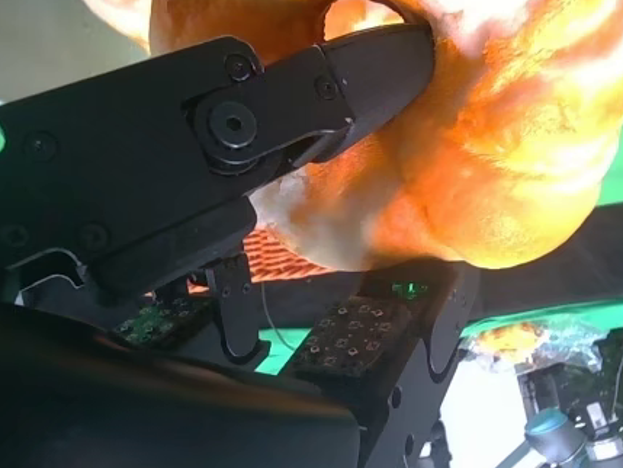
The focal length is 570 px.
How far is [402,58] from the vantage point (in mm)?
96

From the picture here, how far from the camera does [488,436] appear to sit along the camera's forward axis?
68.56 inches

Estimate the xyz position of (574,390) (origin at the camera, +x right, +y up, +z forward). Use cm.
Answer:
(52.9, -31.4, 107.1)

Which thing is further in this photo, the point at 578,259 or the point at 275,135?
the point at 578,259

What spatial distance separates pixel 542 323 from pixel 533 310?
3.01 inches

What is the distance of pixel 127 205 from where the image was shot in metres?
0.073

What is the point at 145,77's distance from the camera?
0.076 meters

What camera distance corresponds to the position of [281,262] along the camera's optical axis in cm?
44.0

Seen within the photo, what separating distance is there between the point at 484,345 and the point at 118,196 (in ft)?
3.379

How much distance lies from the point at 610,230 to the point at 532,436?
0.755 meters

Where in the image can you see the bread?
(477, 109)

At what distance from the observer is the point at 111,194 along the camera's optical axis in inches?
2.86

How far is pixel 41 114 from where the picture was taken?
0.229 feet

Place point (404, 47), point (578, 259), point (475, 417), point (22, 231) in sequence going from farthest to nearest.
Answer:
point (475, 417)
point (578, 259)
point (404, 47)
point (22, 231)

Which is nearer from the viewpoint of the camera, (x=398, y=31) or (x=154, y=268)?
(x=154, y=268)

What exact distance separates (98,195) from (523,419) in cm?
195.5

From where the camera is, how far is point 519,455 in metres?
1.450

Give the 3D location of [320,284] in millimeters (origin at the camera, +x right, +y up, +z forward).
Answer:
(15, -79, 879)
